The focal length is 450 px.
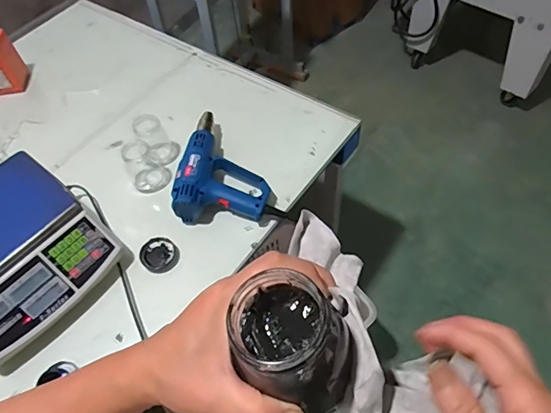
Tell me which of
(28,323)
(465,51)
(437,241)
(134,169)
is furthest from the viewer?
(465,51)

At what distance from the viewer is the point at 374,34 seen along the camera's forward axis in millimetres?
2140

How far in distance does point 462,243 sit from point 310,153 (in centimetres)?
90.8

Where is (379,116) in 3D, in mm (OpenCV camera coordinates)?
(425, -371, 1823)

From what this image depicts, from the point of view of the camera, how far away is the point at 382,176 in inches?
61.14

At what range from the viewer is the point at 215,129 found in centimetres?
94.4

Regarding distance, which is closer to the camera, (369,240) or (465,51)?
(369,240)

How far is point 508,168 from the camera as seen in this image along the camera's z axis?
5.295ft

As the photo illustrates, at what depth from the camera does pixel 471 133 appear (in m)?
1.73

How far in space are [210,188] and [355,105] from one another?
3.980 feet

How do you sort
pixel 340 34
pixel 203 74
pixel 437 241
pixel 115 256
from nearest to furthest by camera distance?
pixel 115 256 → pixel 203 74 → pixel 437 241 → pixel 340 34

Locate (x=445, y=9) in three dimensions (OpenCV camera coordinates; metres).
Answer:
(0.653, -0.756, 1.710)

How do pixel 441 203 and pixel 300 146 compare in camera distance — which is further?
pixel 441 203

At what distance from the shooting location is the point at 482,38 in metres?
1.81

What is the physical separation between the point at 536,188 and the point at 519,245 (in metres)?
0.24

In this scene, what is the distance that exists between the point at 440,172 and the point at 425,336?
149.8 centimetres

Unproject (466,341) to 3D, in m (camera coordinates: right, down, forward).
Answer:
(0.109, 0.077, 0.253)

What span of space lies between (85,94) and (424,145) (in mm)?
1215

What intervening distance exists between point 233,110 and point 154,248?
1.271ft

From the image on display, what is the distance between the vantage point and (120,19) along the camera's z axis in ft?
4.22

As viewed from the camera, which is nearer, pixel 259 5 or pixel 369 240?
pixel 369 240

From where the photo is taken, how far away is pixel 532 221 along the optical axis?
1493 millimetres

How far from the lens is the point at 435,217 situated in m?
1.64
